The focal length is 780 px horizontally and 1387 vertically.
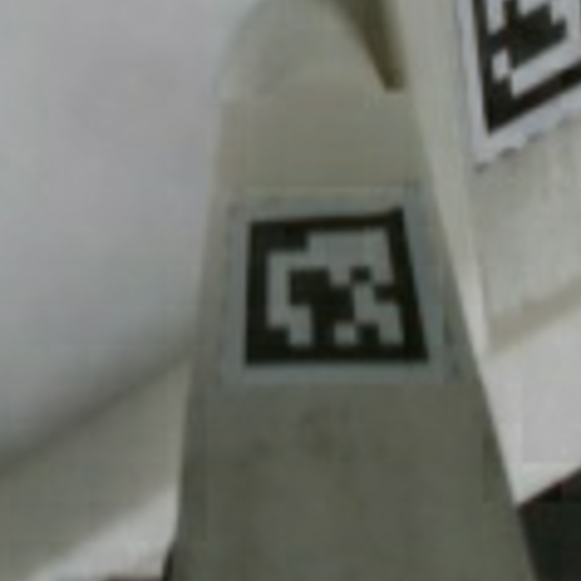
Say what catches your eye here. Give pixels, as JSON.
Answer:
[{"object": "leg", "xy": [347, 366]}]

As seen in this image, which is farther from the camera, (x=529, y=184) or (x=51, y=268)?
(x=51, y=268)

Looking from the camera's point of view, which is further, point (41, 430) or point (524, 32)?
point (41, 430)

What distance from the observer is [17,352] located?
6.29 inches

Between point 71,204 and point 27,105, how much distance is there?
0.54 inches

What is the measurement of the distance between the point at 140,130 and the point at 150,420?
3.3 centimetres

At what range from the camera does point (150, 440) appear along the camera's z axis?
0.153 m

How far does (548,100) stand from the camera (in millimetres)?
131

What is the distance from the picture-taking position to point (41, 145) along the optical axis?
149mm

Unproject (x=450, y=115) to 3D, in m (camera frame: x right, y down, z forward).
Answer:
(0.027, -0.017, 0.130)

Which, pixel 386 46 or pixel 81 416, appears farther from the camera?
pixel 81 416

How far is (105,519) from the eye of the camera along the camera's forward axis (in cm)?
14.6

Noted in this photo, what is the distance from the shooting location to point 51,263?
0.156 m

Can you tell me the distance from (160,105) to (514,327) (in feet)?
0.233

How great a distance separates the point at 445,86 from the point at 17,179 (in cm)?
8.2

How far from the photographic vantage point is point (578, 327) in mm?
143

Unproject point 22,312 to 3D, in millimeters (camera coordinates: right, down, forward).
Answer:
(-54, 2, 158)

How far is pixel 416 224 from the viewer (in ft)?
0.290
